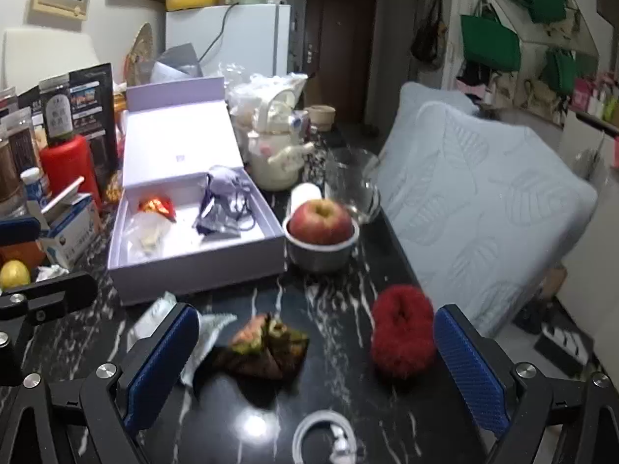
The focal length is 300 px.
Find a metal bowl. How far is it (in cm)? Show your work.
Position in the image: (315, 259)
Edge pixels: (286, 244), (354, 246)
Apparent size = √((354 − 286)² + (246 − 244)²) = 68 px
Physical size ≈ 8.2 cm
Depth = focal length × physical size / apparent size = 300 × 8.2 / 68 = 36.2 cm
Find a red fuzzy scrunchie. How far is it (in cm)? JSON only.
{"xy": [403, 345], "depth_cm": 25.2}
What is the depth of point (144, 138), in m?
0.510
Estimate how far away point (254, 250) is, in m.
0.356
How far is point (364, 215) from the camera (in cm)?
47.3
